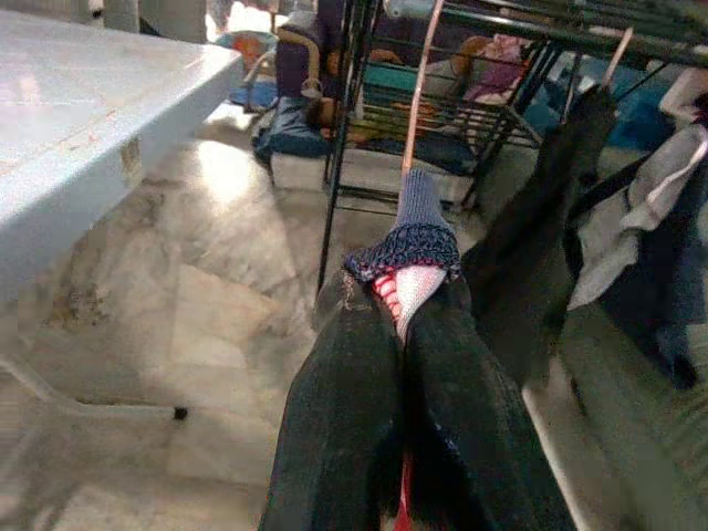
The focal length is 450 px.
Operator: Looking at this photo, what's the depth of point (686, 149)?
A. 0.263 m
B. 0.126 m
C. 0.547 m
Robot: C
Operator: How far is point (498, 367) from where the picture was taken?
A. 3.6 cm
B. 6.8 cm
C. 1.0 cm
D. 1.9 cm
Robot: B
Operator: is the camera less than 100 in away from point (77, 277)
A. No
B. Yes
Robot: B
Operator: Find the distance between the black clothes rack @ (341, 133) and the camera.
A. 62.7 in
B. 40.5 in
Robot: B
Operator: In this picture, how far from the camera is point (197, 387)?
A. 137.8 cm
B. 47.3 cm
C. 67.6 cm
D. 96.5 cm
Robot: D
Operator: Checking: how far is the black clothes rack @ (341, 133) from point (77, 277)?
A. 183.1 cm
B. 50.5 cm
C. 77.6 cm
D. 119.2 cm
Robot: C
